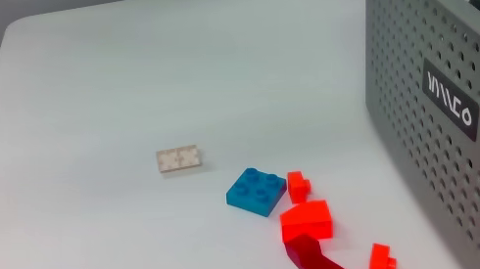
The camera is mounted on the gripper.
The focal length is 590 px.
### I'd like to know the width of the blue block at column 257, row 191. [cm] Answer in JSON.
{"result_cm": 3.2}

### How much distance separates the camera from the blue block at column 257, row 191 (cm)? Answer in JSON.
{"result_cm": 40.5}

